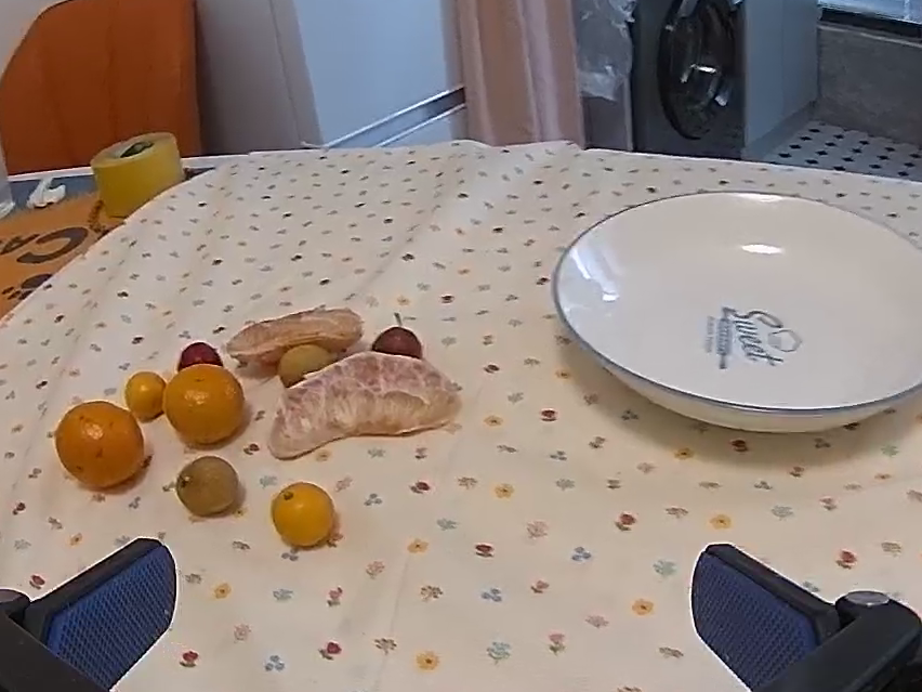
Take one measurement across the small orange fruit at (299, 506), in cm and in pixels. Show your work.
Actual size ≈ 2.7 cm
Endpoints: (289, 485), (318, 544)
Apparent size = √((318 − 289)² + (544 − 485)²) = 66 px
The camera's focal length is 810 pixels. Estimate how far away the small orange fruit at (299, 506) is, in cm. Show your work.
Depth = focal length × actual size ÷ apparent size = 810 × 2.7 ÷ 66 = 33.1 cm
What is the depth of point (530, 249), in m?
0.507
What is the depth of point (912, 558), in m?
0.264
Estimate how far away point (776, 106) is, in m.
2.320
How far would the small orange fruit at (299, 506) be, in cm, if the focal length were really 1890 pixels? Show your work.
Depth = focal length × actual size ÷ apparent size = 1890 × 2.7 ÷ 66 = 77.3 cm
